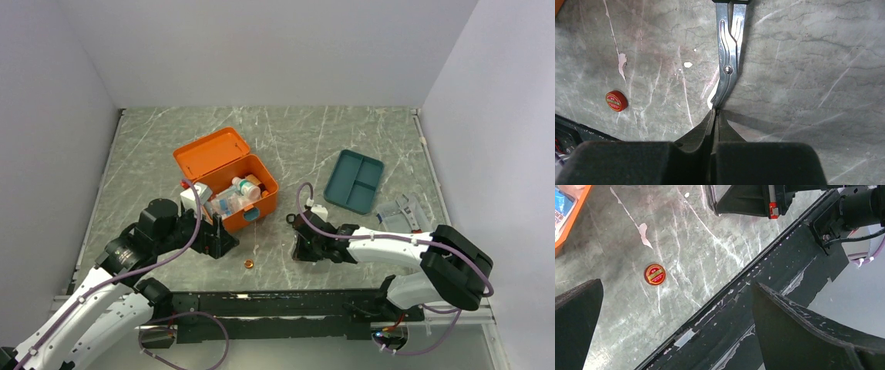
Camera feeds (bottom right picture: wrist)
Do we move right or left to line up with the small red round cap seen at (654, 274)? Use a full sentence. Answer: Relative to my fingers, the small red round cap seen at (654, 274) is on my left.
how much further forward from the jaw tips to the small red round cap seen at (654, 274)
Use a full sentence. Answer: Along the tool axis, the small red round cap seen at (654, 274) sits beyond the tool tip by 10.2 centimetres.
